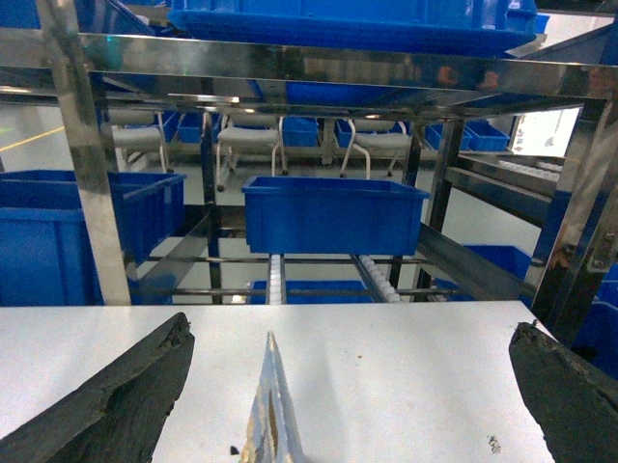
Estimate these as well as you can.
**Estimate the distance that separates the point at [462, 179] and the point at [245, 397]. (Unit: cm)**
92.5 cm

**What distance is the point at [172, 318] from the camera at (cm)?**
9.9 cm

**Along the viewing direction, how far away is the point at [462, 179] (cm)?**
112.0 cm

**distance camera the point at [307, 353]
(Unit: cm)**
48.8 cm

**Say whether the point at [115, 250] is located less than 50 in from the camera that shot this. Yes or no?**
Yes

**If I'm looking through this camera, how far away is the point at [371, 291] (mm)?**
872 mm

